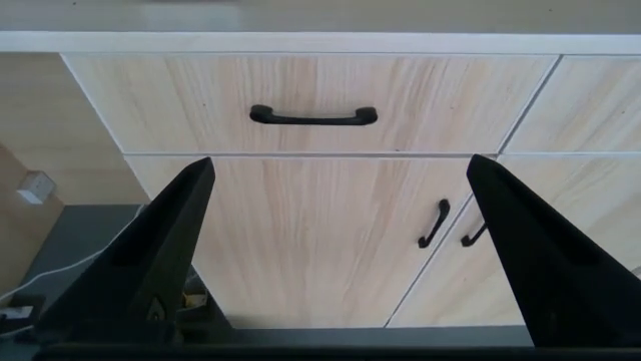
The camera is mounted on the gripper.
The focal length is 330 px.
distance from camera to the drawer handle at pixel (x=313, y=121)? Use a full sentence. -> In camera coordinates, the drawer handle at pixel (x=313, y=121) has a depth of 0.359 metres.
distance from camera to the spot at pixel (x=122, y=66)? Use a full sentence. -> In camera coordinates, the spot at pixel (x=122, y=66) has a depth of 0.303 metres.
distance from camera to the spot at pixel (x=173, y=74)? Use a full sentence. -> In camera coordinates, the spot at pixel (x=173, y=74) has a depth of 0.314 metres.
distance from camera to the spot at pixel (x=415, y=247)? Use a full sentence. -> In camera coordinates, the spot at pixel (x=415, y=247) has a depth of 0.599 metres.
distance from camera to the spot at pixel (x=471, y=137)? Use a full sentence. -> In camera coordinates, the spot at pixel (x=471, y=137) has a depth of 0.416 metres.
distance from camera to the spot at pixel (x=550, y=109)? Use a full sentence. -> In camera coordinates, the spot at pixel (x=550, y=109) has a depth of 0.383 metres.
